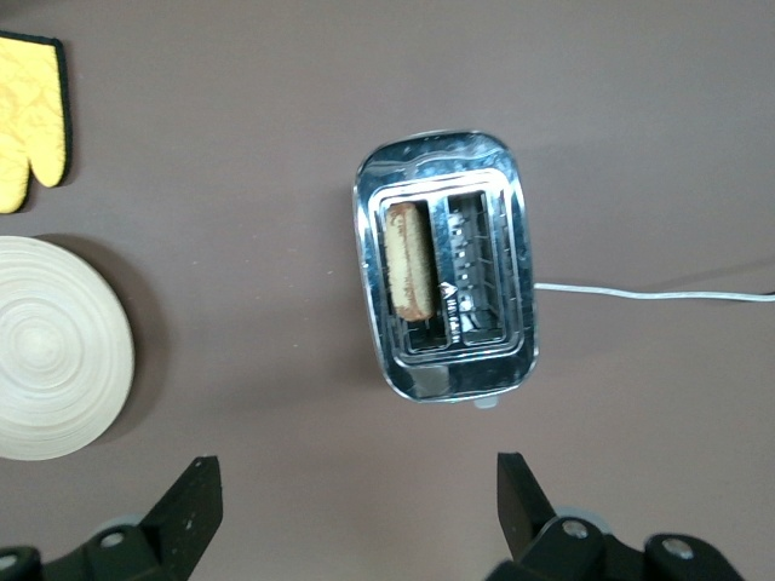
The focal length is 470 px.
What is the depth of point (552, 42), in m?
0.564
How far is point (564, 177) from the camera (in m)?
0.584
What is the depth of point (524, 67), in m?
0.569
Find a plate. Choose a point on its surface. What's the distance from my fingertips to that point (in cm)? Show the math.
Where the fingertips would meet: pixel (359, 462), depth ≈ 16.4 cm
Plate: pixel (65, 335), depth ≈ 62.5 cm
Forward = object depth − fingertip depth = 62.5 − 16.4 = 46.1 cm
Right of the fingertips ≈ -42.6 cm
Down from the fingertips ≈ -0.1 cm
Distance = √(forward² + right² + down²) = √(46.1² + (-42.6)² + (-0.1)²) = 62.8 cm
